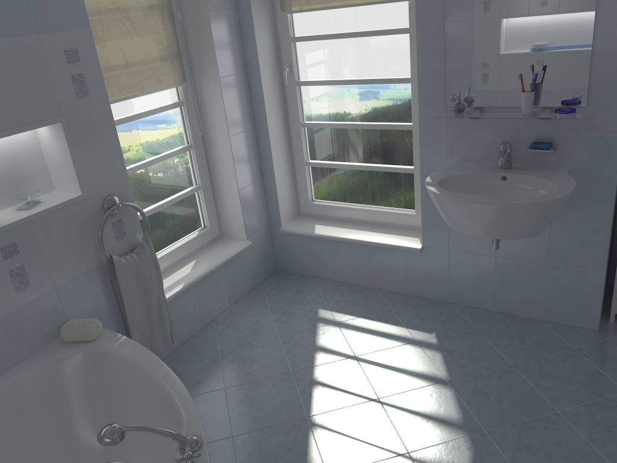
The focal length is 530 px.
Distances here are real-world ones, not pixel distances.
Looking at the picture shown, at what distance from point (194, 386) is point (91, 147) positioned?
1.23 meters

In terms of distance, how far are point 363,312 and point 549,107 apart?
1446 millimetres

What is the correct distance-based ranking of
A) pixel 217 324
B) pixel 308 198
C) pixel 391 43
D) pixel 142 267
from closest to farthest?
pixel 142 267 < pixel 391 43 < pixel 217 324 < pixel 308 198

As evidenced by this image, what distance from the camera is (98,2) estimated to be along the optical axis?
8.14ft

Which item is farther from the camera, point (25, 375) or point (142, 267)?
point (142, 267)

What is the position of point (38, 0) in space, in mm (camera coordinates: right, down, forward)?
(-1047, -893, 2070)

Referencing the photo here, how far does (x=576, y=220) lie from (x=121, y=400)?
2.19 meters

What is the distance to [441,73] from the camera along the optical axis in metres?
2.59

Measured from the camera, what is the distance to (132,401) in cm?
214

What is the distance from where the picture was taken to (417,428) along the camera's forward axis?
7.28ft

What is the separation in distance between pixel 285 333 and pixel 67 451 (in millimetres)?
1219

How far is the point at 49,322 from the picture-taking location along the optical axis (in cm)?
227

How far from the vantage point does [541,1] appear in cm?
225

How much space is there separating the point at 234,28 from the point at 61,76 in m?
1.16

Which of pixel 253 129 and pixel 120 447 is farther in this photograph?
pixel 253 129

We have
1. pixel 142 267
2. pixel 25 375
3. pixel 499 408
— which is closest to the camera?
pixel 25 375

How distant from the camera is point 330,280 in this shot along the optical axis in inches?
137

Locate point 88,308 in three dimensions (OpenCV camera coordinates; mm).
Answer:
(-1002, 352, 2432)

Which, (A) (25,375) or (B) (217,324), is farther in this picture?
(B) (217,324)

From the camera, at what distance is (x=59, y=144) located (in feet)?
7.45

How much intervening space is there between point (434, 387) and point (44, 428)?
166 centimetres

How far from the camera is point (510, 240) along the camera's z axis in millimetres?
2739

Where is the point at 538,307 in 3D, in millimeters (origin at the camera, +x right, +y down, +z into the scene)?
(1205, 400, 2802)
